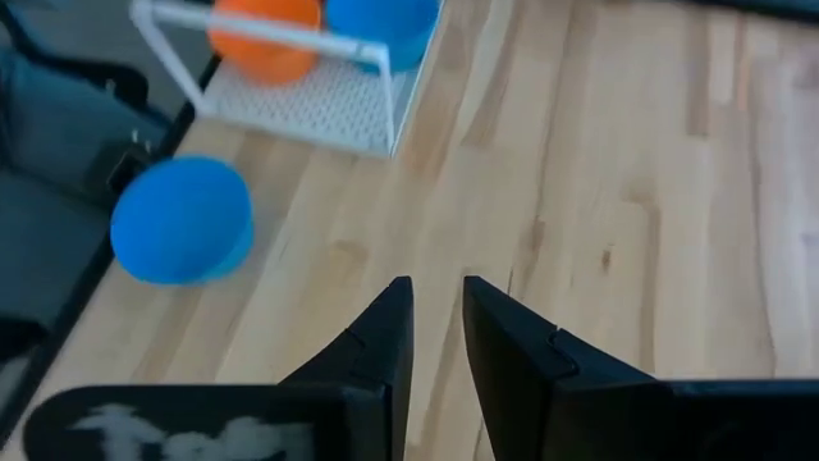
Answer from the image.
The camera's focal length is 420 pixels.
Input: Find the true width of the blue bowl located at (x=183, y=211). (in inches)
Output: About 4.6 inches
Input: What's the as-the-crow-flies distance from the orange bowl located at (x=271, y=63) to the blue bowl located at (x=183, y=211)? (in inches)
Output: About 6.8 inches
